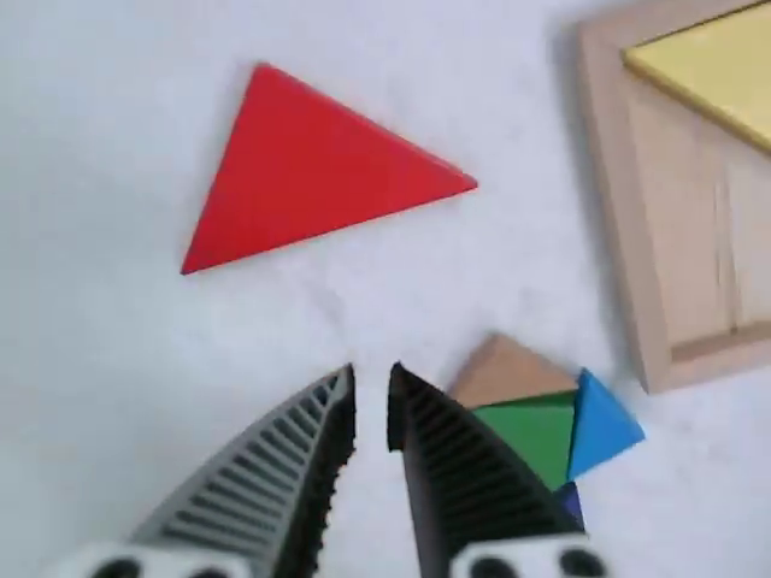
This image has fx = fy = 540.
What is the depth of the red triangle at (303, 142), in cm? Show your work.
Real size ≈ 4.8 cm
Edges: (283, 71), (330, 231)
Size in pixels = sqrt((330 - 283)^2 + (231 - 71)^2) = 167 px
Depth = focal length * real size / size in pixels = 540 * 4.8 / 167 = 15.5 cm
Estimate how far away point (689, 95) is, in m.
0.160
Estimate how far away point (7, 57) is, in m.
0.143
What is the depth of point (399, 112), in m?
0.159
